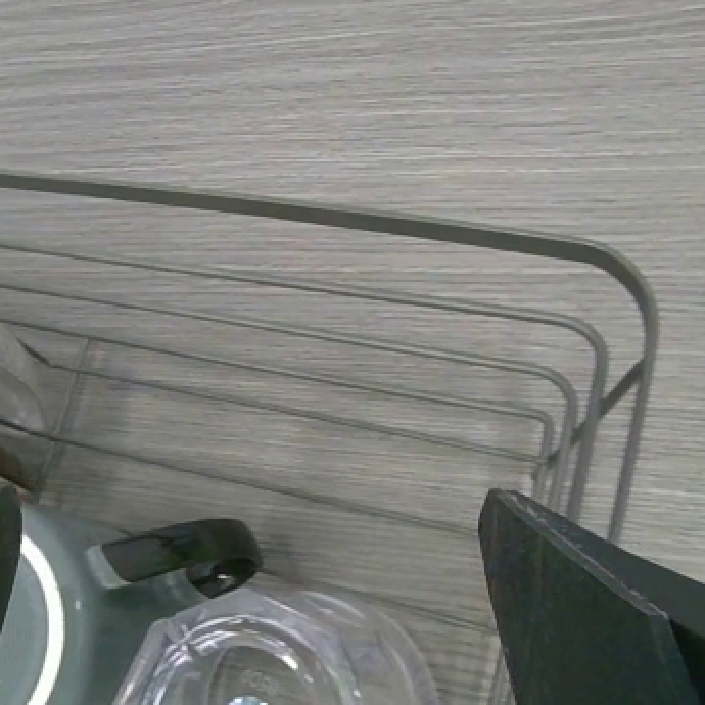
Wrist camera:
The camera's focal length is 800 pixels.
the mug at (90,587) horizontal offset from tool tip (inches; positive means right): -1.7
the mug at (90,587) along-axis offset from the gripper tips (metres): 0.022
